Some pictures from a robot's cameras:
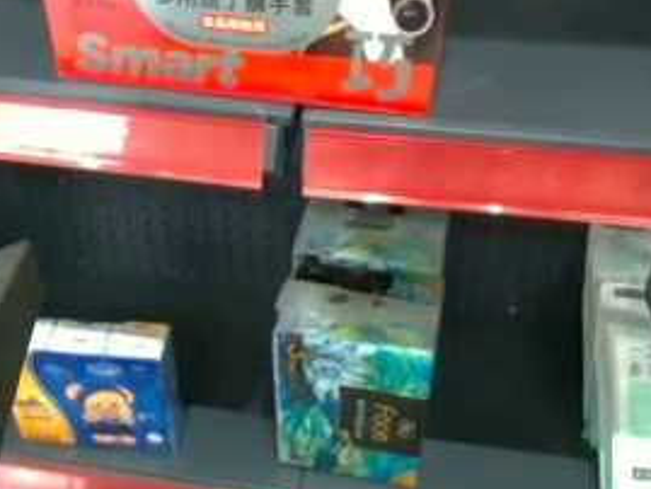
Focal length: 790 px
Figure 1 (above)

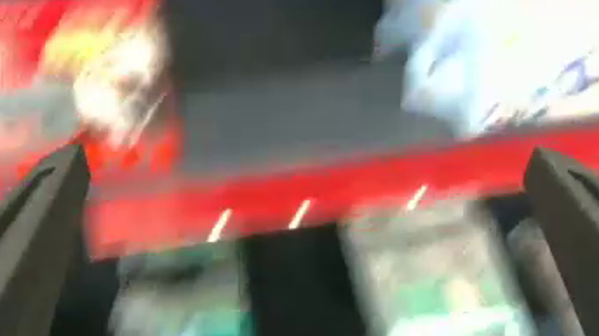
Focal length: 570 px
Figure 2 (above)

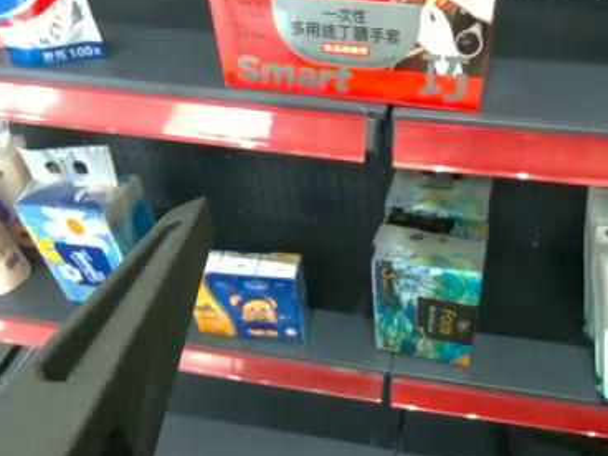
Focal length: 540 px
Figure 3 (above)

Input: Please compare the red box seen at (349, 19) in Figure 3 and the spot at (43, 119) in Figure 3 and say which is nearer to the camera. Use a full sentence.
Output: Out of the red box seen at (349, 19) in Figure 3 and the spot at (43, 119) in Figure 3, closest to the camera is the red box seen at (349, 19) in Figure 3.
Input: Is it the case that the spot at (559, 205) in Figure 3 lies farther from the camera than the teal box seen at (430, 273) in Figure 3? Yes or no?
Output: Yes
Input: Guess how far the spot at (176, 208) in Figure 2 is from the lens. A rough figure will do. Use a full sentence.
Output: The distance from the camera to the spot at (176, 208) in Figure 2 is 42cm.
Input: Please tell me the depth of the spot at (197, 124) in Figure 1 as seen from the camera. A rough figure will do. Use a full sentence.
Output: The spot at (197, 124) in Figure 1 lies at roughly 48cm from the camera.
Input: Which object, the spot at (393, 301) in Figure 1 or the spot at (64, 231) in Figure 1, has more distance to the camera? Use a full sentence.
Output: Out of the spot at (393, 301) in Figure 1 and the spot at (64, 231) in Figure 1, the one further from the camera is the spot at (64, 231) in Figure 1.
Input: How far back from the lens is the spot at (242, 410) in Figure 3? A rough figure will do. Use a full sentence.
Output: Relative to the camera, the spot at (242, 410) in Figure 3 sits at a depth of 108cm.
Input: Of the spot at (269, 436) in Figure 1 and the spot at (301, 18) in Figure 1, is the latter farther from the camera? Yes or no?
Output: No
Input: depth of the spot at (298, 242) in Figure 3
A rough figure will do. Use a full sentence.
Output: From the lens, the spot at (298, 242) in Figure 3 is about 93cm away.
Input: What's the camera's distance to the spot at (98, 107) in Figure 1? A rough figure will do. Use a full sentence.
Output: The picture puts the spot at (98, 107) in Figure 1 at a depth of 48cm.
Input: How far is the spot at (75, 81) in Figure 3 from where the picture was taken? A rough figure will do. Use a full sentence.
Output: The camera sees the spot at (75, 81) in Figure 3 at a depth of 54cm.
